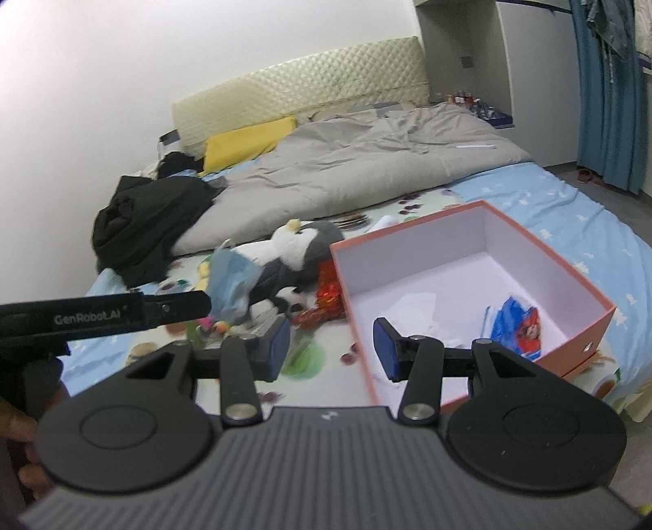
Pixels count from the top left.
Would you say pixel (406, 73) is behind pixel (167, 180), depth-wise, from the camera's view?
yes
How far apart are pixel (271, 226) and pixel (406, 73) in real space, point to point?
1.656 metres
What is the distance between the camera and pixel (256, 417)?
0.056 metres
